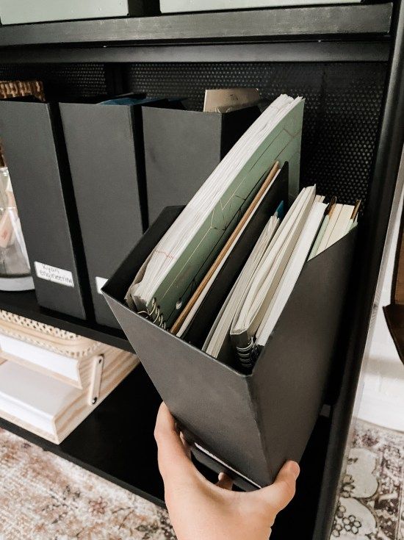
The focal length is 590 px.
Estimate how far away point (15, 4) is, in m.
0.69
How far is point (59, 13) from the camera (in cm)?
66.1
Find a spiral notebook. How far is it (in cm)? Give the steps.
Pixel: (217, 211)
Edges: (142, 313), (303, 99)
Size in pixels = √((303 − 142)² + (313 − 99)²) = 268 px
Actual size ≈ 25.8 cm
Depth = focal length × actual size / size in pixels = 590 × 25.8 / 268 = 56.8 cm
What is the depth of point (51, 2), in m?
0.66
